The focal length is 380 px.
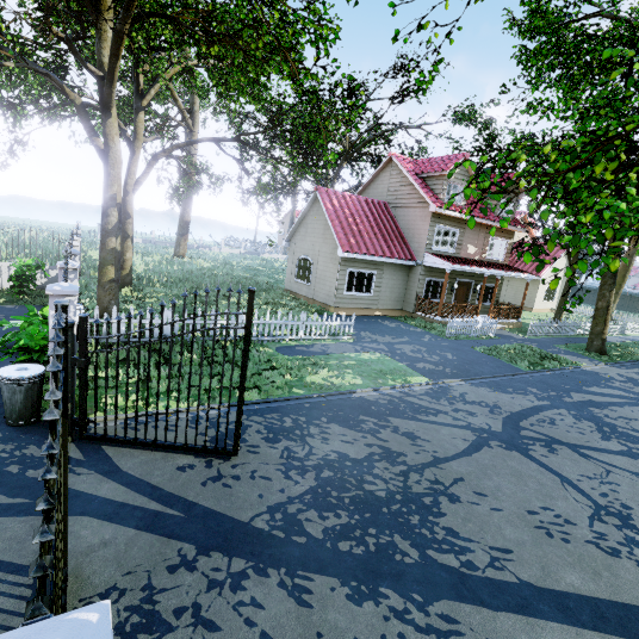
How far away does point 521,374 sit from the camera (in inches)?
572

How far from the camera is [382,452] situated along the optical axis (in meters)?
7.40

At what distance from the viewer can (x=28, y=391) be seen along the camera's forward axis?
645 centimetres

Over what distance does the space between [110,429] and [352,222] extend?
55.5 feet

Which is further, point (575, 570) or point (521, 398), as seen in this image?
point (521, 398)

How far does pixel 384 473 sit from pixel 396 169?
21100 millimetres

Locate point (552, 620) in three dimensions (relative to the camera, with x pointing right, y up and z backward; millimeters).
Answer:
(2639, -3410, -4294)

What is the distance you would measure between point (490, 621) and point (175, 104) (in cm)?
3688

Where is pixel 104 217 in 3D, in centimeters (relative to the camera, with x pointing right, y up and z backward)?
(-701, 332, -1242)

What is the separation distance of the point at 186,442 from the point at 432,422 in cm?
562

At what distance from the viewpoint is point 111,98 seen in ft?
38.8

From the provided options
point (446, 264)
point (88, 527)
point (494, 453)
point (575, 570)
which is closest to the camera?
point (88, 527)

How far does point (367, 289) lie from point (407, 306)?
9.86 feet

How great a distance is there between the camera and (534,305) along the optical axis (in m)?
36.0

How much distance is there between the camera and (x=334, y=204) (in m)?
21.2

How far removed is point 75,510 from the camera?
4883 mm

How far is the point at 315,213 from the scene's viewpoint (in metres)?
22.2

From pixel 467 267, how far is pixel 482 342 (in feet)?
14.5

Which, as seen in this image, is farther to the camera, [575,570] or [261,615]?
[575,570]

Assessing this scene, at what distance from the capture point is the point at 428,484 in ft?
21.5

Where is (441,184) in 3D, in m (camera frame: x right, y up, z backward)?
(6.77, 7.50, -21.30)

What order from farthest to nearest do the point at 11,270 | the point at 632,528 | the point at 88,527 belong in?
the point at 11,270 > the point at 632,528 > the point at 88,527
